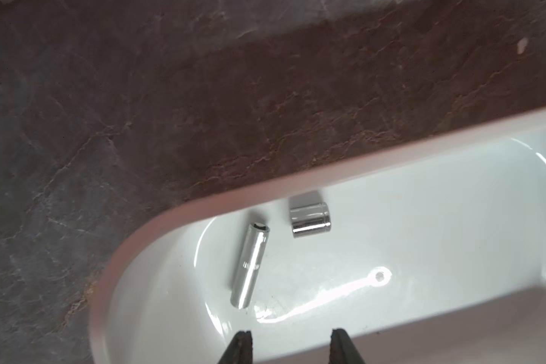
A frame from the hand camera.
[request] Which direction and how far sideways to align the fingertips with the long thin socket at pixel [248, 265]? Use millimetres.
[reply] left by 24 mm
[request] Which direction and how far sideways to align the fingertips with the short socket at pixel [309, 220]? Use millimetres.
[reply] right by 11 mm
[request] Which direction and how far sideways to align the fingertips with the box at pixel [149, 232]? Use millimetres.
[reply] left by 44 mm
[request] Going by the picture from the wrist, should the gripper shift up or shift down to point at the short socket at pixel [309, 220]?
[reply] up
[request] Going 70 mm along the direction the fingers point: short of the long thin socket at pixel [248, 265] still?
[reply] no
